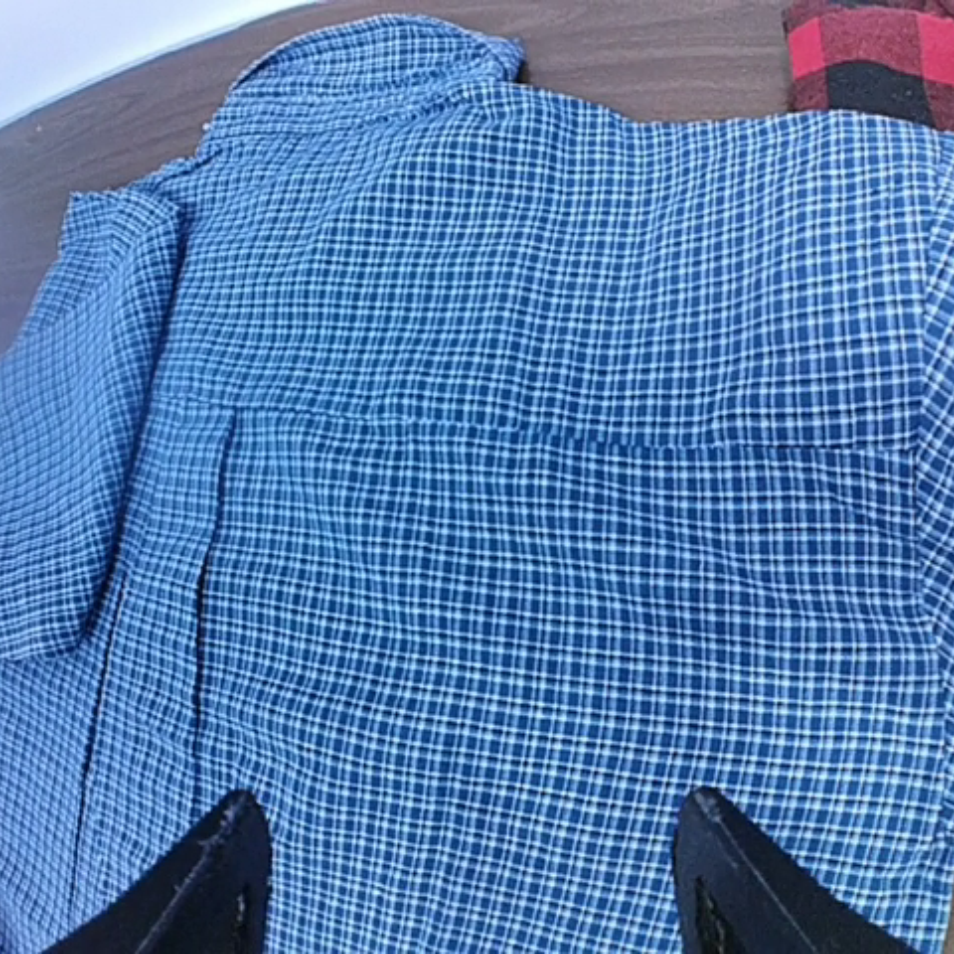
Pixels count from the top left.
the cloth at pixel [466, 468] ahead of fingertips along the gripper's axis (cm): 13.6
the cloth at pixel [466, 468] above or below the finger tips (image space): above
